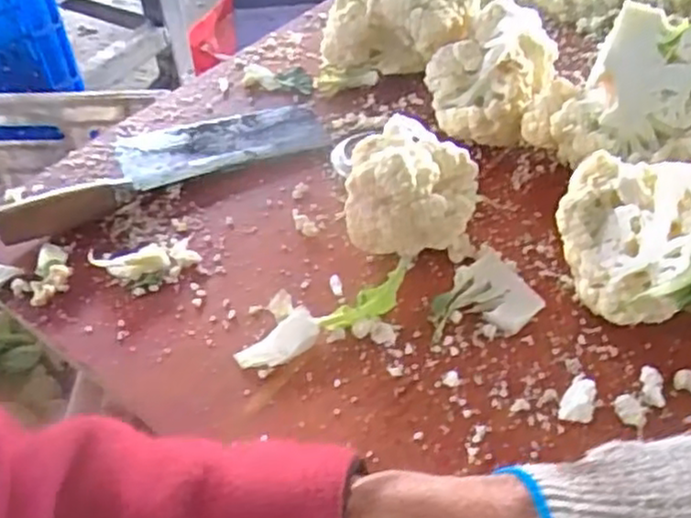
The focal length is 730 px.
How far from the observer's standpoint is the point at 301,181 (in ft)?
1.866

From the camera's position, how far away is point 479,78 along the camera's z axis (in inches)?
21.98

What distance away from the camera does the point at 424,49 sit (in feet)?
1.997

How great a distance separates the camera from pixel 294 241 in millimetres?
523

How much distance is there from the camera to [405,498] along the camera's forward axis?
25.3 cm

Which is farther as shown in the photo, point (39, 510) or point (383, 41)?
point (383, 41)

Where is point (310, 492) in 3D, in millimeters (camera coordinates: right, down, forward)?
(-12, 80, 253)

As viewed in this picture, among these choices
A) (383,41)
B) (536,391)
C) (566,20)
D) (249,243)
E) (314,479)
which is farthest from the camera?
(566,20)

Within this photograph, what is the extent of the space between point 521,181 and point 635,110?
93mm

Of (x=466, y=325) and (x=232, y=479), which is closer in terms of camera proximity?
(x=232, y=479)

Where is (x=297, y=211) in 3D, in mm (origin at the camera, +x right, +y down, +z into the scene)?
(-35, -35, 540)

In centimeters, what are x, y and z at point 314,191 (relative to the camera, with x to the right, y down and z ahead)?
(-2.4, -5.2, 56.1)

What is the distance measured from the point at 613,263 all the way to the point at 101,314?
1.058 feet

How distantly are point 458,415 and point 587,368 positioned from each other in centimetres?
8.4

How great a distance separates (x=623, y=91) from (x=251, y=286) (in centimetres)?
29.1

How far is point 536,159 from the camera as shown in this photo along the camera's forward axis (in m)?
0.564

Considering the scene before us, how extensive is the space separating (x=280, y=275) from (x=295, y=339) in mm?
66

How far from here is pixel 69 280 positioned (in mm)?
504

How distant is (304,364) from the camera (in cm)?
44.0

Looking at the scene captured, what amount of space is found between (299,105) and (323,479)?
1.463ft

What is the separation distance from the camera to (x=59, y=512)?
26.2 cm

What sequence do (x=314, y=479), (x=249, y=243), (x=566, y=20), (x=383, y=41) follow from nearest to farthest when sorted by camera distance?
(x=314, y=479)
(x=249, y=243)
(x=383, y=41)
(x=566, y=20)

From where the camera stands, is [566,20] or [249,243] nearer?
[249,243]
